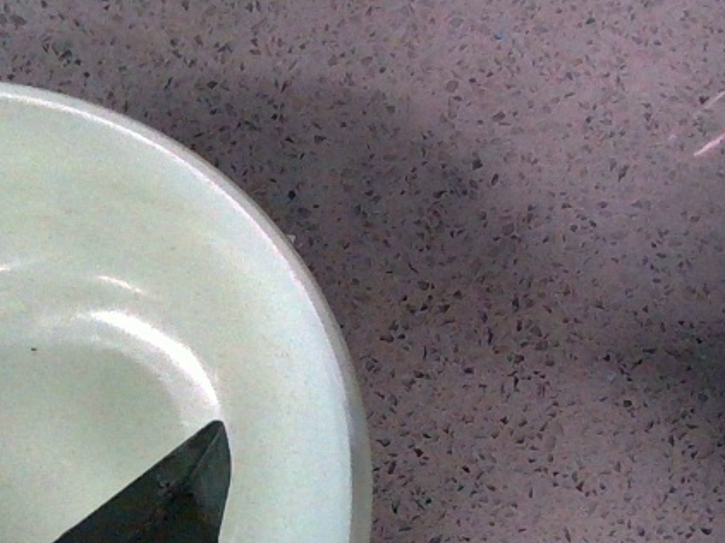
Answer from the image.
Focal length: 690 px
How much further along its pointing direction must the tool tip go to reach the level of the green bowl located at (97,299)? Roughly is fine.
6 cm.
What side-to-side motion aligns the claw with the green bowl? Roughly is fine.
Left by 9 cm.
